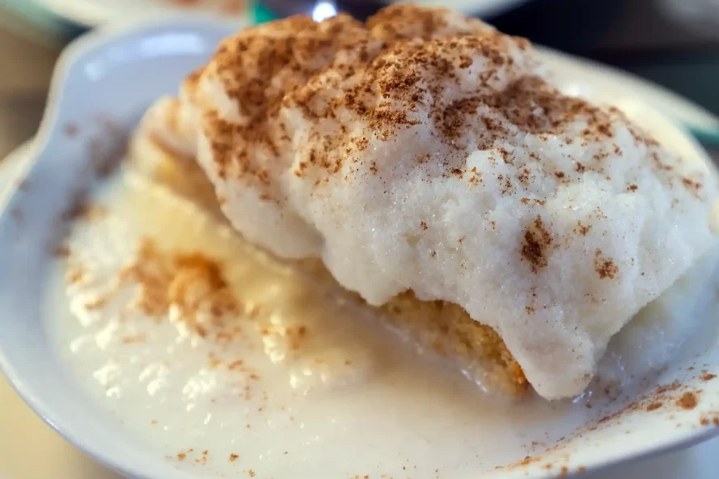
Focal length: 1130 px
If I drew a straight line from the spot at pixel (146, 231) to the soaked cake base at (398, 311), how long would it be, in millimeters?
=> Approx. 52 mm
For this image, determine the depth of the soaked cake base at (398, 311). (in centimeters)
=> Approx. 18.7 cm
